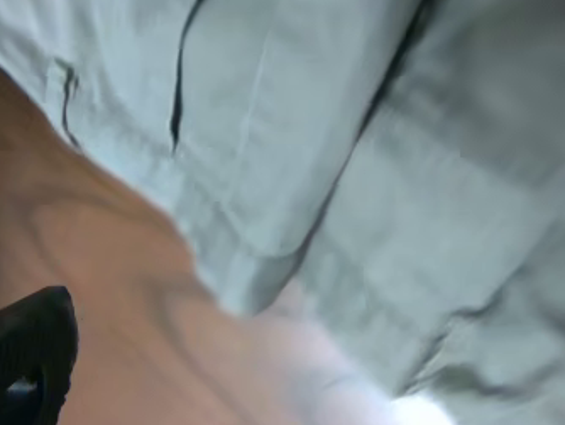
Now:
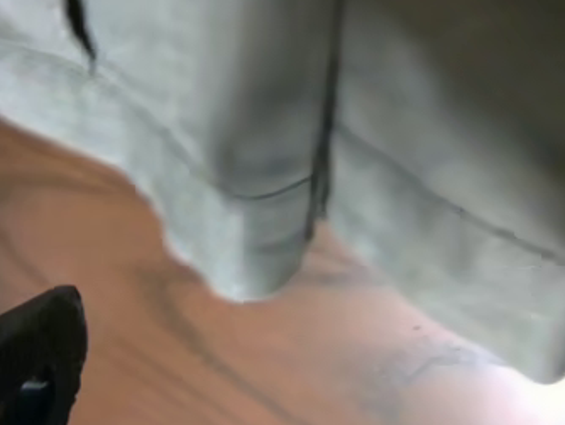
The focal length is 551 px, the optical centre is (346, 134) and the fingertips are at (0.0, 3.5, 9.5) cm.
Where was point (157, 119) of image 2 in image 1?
[213, 195]
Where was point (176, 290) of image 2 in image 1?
[171, 300]
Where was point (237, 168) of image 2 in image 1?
[264, 241]
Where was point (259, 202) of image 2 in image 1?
[267, 261]
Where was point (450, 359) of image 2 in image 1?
[350, 380]
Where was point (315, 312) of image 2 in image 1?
[270, 332]
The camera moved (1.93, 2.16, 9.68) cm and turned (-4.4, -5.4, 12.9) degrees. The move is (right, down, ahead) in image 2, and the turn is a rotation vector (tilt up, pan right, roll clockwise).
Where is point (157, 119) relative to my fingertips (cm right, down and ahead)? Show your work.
Same point in image 1: (213, 195)
Lens distortion: small
Corrected for the turn = (213, 195) rotated by (4.4, 5.4, -12.9) degrees = (279, 174)
Disparity in x = 279 - 157 = 122 px
Pixels from centre = 279 - 346 = -67 px
Depth = (focal length * move right - pixels from centre * move ahead) / disparity = (551 * 1.93 - (-67) * 9.68) / 122 = (1063.43 - (-648.56)) / 122 = 1711.99 / 122 = 14.0 cm
Right of the camera = (x - centre x) * depth / focal length = (157 - 346) * 14.0 / 551 = -4.8 cm
Down from the camera = (y - centre y) * depth / focal length = (119 - 134) * 14.0 / 551 = -0.4 cm
From the fingertips = (right, down, depth) - fingertips = (-4.8, -0.4, 14.0) - (0.0, 3.5, 9.5) = (-4.8, -3.9, 4.5) cm
Would the fingertips close on that exact spot? no
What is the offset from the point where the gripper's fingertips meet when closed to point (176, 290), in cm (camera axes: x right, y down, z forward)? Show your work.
Same point in image 1: (171, 300)
Lens distortion: small
Corrected for the turn = (171, 300) rotated by (4.4, 5.4, -12.9) degrees = (264, 280)
Disparity in x = 264 - 176 = 88 px
Pixels from centre = 264 - 346 = -82 px
Depth = (focal length * move right - pixels from centre * move ahead) / disparity = (551 * 1.93 - (-82) * 9.68) / 88 = (1063.43 - (-793.76)) / 88 = 1857.19 / 88 = 21.1 cm
Right of the camera = (x - centre x) * depth / focal length = (176 - 346) * 21.1 / 551 = -6.5 cm
Down from the camera = (y - centre y) * depth / focal length = (290 - 134) * 21.1 / 551 = 6.0 cm
From the fingertips = (right, down, depth) - fingertips = (-6.5, 6.0, 21.1) - (0.0, 3.5, 9.5) = (-6.5, 2.5, 11.6) cm
Would the fingertips close on that exact spot? no
